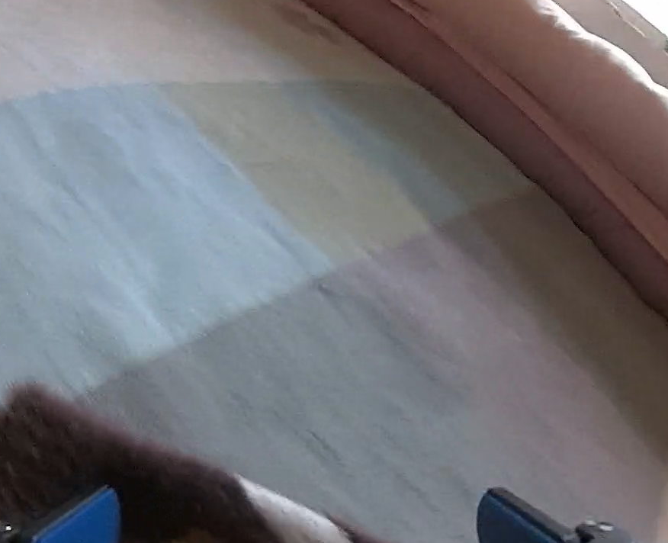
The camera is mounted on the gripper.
Question: Say whether pixel [428, 542] sits closer to the lens than the rolled pink quilt at [573, 72] does. Answer yes or no.
Answer: Yes.

Question: Say whether the sleeve at [153, 500] sits closer to the lens than the sheet at [1, 226] does. Answer yes or no.
Answer: Yes.

Question: Say whether pixel [255, 305] sits closer to the lens than pixel [430, 229] does. Answer yes or no.
Answer: Yes.

Question: Say whether pixel [560, 331] sits closer to the lens than pixel [429, 456] does. Answer yes or no.
Answer: No.

Question: Say whether pixel [546, 343] sits closer to the lens than pixel [534, 403] does. Answer yes or no.
Answer: No.

Question: What's the as-the-crow-flies distance from pixel [430, 229] to the sheet at [1, 226]?
Answer: 0.265 metres.

Question: How far apart, point to point, are the sleeve at [153, 500] and the rolled pink quilt at [573, 72]?
Answer: 0.580 metres.

